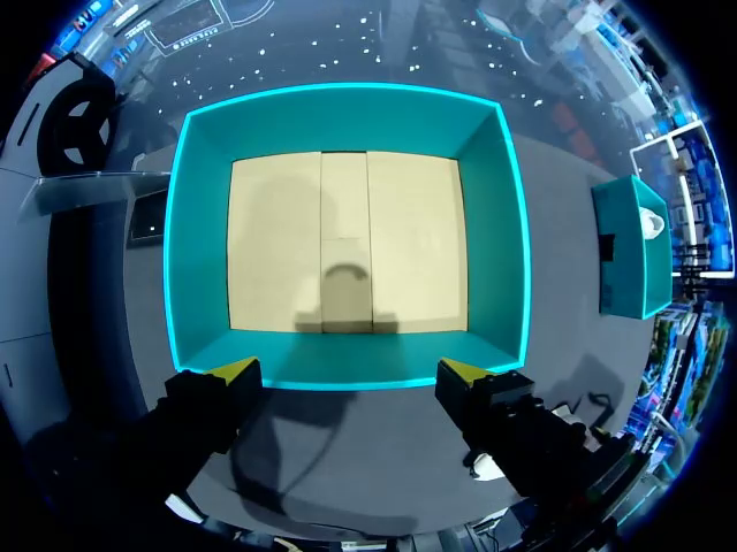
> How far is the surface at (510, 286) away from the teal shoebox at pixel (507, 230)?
Around 6.2 cm.
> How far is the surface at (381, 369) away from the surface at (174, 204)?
Around 27.5 cm.
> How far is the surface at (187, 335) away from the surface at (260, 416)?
Around 20.9 cm.
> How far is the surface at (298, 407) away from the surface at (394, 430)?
Around 16.1 cm.
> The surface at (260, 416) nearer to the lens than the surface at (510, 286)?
No.
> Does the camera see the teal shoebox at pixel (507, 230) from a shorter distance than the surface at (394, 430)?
Yes.
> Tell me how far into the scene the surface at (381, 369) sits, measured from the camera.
Around 22.2 cm.
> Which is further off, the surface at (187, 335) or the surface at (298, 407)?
The surface at (298, 407).
